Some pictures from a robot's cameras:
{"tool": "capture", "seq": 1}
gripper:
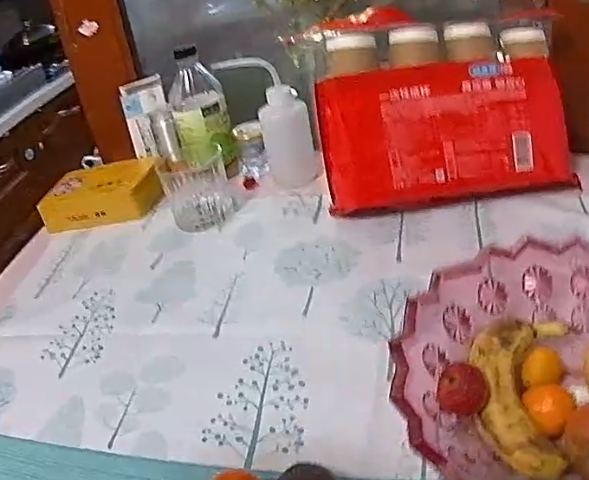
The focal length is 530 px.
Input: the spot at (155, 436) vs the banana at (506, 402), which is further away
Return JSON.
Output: {"estimate": "spot at (155, 436)"}
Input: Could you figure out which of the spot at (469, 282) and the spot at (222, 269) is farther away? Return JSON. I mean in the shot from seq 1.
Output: {"estimate": "spot at (222, 269)"}
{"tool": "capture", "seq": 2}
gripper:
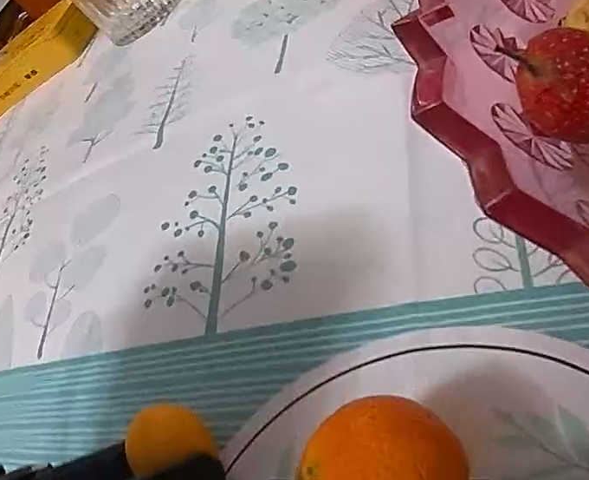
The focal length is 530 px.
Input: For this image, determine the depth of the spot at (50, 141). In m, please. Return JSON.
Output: {"estimate_m": 0.424}
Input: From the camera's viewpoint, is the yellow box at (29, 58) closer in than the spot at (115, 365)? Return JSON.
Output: {"estimate": false}
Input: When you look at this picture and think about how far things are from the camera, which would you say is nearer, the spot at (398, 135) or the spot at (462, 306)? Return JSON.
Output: {"estimate": "spot at (462, 306)"}
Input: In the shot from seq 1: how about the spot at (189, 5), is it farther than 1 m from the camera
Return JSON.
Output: {"estimate": false}
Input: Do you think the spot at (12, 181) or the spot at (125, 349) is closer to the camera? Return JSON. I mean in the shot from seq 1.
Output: {"estimate": "spot at (125, 349)"}
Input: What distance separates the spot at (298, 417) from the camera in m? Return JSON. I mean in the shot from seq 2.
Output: {"estimate_m": 0.178}
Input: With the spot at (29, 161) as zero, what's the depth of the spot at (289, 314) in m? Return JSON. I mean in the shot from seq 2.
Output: {"estimate_m": -0.227}
